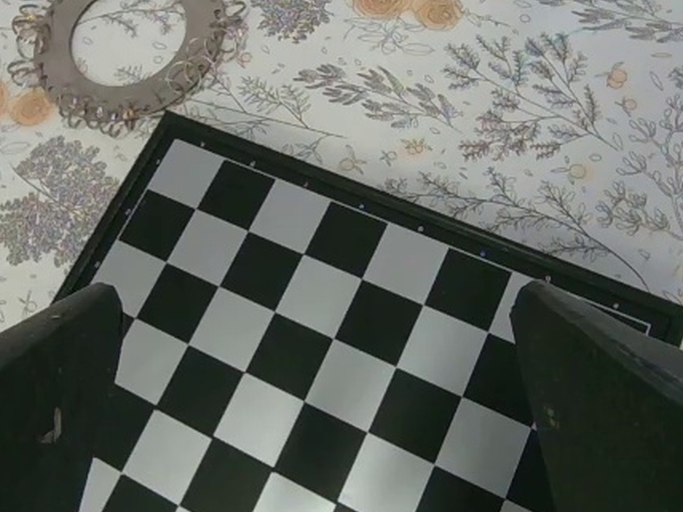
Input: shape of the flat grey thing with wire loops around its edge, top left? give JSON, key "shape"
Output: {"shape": "ring"}
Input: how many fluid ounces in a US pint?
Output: There are 16 US fluid ounces in a US pint.
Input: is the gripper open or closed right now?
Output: Open, jaws wide apart
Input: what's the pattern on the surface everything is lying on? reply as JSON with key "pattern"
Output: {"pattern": "floral"}
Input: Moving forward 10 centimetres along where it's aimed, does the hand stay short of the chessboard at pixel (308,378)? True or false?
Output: False
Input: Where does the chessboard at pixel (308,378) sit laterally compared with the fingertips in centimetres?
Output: Left by 0.6 centimetres
